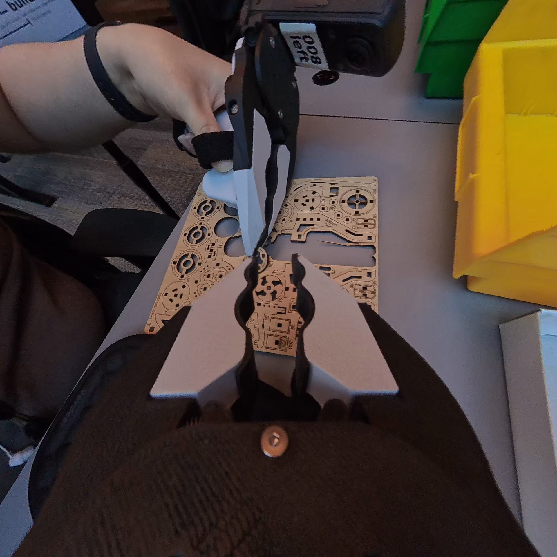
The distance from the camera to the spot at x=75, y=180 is 1.558 m.
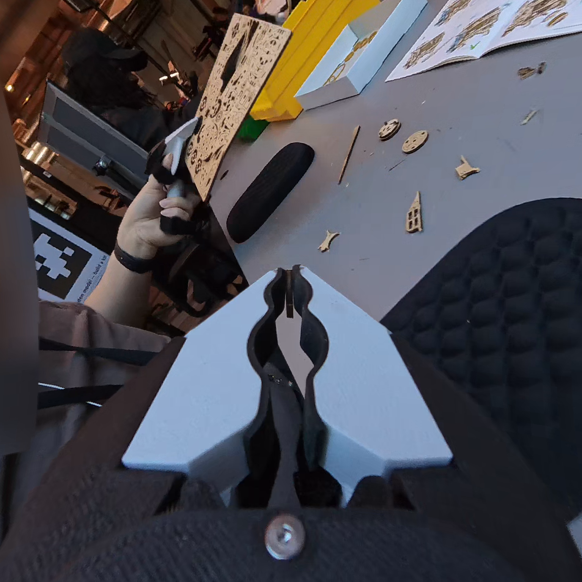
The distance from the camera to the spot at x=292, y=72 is 0.649 m.
